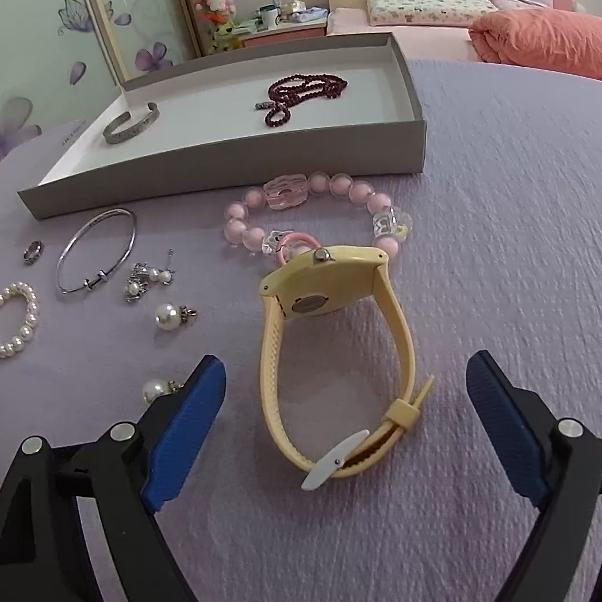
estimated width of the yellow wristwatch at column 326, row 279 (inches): 2.0
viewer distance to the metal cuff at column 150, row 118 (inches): 11.5
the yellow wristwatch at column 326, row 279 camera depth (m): 0.122
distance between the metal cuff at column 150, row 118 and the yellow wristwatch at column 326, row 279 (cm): 29.1
